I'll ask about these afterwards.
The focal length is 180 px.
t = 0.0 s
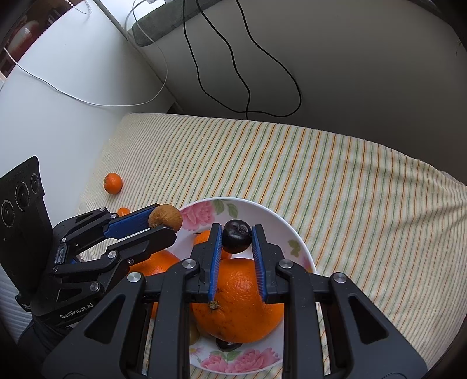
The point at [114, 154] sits 342 millimeters from the camera.
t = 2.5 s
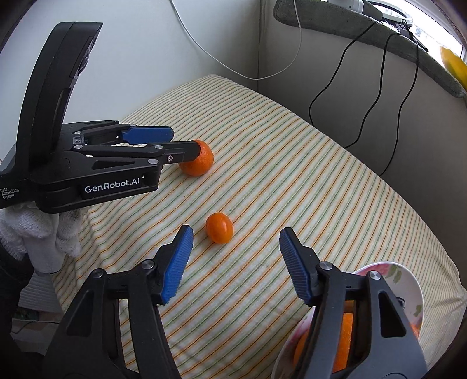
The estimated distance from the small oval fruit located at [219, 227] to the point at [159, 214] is 70 millimeters.
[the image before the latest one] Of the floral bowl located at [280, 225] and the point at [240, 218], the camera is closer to the floral bowl located at [280, 225].
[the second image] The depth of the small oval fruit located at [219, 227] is 147 millimeters.
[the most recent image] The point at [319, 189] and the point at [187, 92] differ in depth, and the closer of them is the point at [319, 189].
